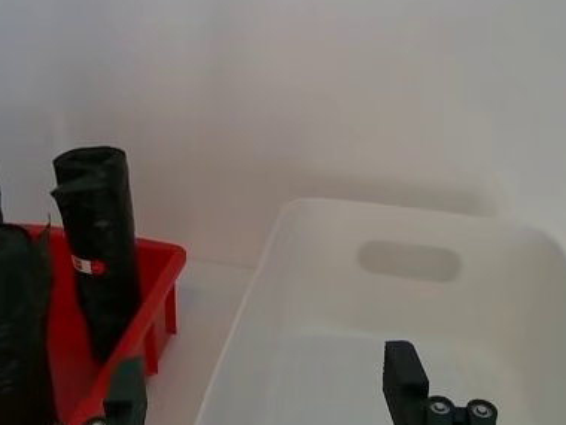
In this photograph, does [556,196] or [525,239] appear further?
[556,196]

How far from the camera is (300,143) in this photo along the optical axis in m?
0.509

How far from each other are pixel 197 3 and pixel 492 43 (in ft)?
0.766

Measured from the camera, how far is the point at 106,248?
0.391 metres

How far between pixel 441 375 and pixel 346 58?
0.831ft

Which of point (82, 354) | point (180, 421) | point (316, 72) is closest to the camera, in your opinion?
point (180, 421)

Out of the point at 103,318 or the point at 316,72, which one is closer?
the point at 103,318

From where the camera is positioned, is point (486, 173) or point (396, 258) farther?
point (486, 173)

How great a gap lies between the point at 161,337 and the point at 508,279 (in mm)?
261

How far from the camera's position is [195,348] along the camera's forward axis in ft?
1.531

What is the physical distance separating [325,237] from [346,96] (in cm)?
12.0

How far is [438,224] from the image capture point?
44.3 centimetres

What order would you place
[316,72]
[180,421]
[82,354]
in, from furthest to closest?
[316,72] → [82,354] → [180,421]

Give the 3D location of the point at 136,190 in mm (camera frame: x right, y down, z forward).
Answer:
(-142, -22, 561)

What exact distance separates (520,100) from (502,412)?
230 millimetres

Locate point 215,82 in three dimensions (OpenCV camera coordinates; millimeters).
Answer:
(-59, -112, 498)

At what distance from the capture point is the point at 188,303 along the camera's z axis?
518mm

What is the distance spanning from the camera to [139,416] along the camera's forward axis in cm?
15.3

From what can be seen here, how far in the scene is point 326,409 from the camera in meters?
0.413

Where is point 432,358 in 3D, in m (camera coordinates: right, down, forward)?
(0.114, 0.111, 0.459)

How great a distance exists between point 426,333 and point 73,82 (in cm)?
37.4

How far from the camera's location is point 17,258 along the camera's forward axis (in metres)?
0.273

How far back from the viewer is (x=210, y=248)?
575 mm
